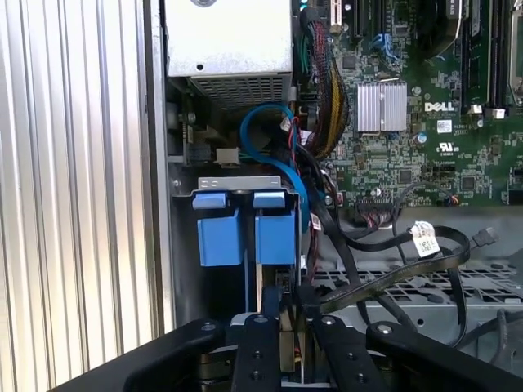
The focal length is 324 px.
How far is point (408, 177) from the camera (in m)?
0.298
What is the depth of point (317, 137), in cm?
23.8
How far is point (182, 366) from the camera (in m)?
0.096
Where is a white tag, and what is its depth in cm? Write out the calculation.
Position in the image: (425, 238)
Opposite edges: (413, 241), (435, 235)
Span in the image = sqrt((435 - 413)^2 + (241 - 235)^2) = 23 px
Physical span ≈ 1.4 cm
Depth = focal length * physical span / span in the image = 324 * 1.4 / 23 = 19.7 cm
